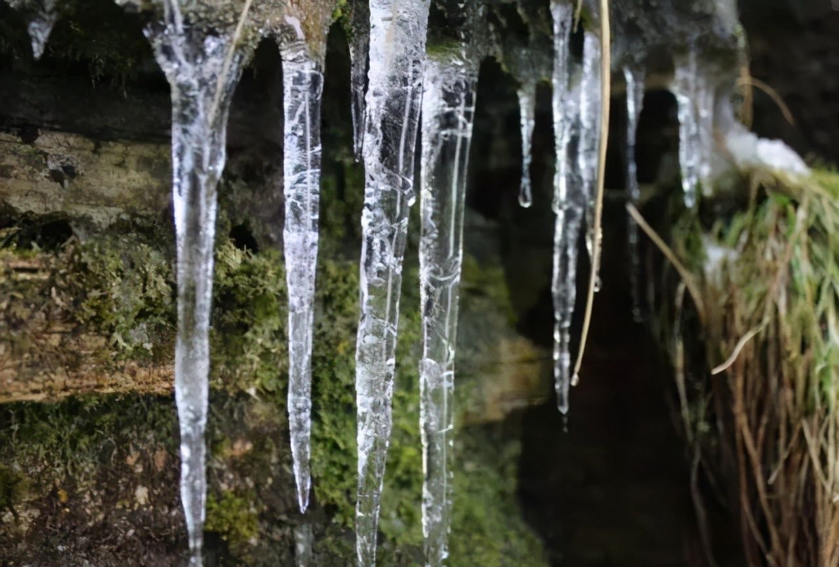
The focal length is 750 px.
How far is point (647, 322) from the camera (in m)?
0.528
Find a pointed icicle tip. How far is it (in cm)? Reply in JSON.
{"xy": [526, 140], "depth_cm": 44.2}
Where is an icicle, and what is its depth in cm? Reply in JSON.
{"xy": [300, 234], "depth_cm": 34.6}
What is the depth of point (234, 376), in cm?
38.7
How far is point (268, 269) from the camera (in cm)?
39.0
